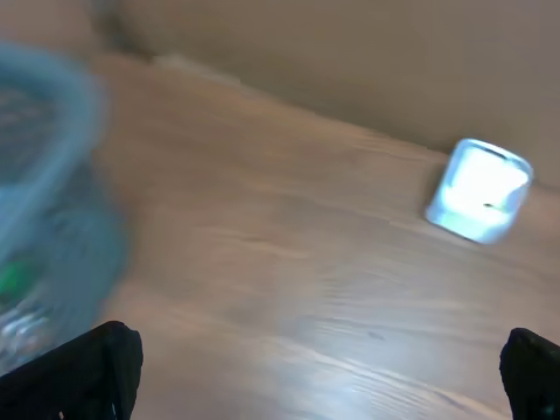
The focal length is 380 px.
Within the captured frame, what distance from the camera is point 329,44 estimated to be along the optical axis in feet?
1.846

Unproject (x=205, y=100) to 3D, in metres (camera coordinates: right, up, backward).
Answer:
(-0.126, 0.188, -0.668)

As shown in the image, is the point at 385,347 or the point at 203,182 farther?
the point at 203,182

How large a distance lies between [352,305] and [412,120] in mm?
323

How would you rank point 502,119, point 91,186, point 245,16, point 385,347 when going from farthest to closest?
point 245,16 → point 502,119 → point 385,347 → point 91,186

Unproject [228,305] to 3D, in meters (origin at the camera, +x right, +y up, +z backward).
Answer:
(-0.068, -0.127, -0.514)

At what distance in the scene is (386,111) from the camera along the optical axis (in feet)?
2.060

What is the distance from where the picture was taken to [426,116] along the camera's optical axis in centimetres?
59.8

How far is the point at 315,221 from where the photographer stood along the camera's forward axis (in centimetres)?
57.4

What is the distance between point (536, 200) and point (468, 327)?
27.0 cm

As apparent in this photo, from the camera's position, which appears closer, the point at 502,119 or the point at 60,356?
the point at 60,356

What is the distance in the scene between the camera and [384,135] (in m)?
0.651

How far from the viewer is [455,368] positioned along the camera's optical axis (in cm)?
48.5

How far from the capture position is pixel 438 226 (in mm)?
577

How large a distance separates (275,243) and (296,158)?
0.504 feet

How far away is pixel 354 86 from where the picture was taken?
24.05 inches

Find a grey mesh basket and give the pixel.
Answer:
(71, 163)

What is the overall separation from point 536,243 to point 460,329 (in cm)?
20.7
